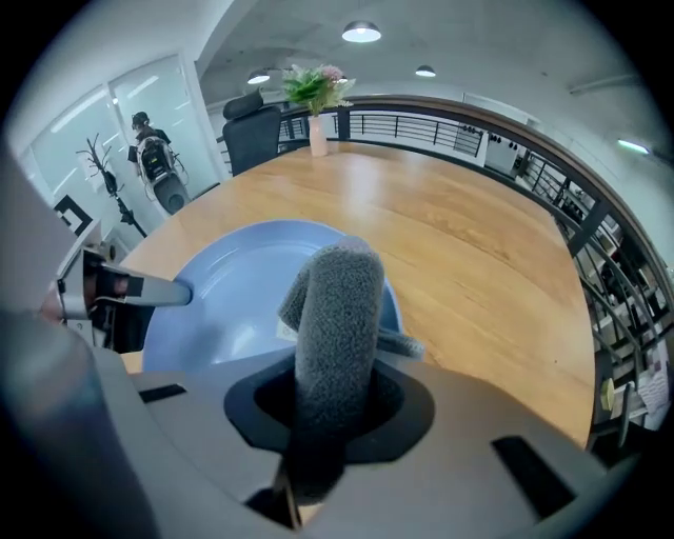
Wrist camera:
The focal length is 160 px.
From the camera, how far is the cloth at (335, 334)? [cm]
6.3
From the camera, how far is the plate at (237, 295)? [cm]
16.2
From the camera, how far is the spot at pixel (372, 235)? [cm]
21.0
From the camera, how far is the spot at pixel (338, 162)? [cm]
41.8
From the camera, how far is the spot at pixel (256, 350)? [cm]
13.1
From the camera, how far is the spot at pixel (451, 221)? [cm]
22.3
